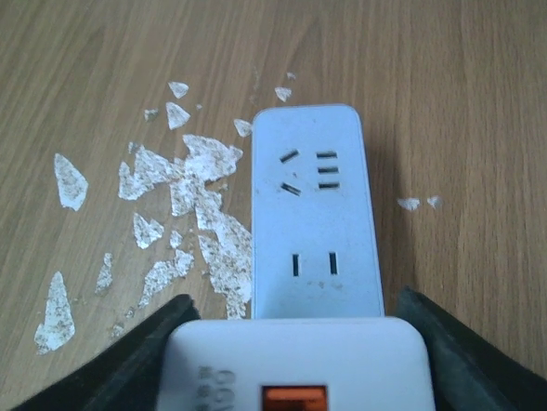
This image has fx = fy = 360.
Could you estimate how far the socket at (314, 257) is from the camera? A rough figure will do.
The socket at (314, 257) is at a depth of 13 cm.
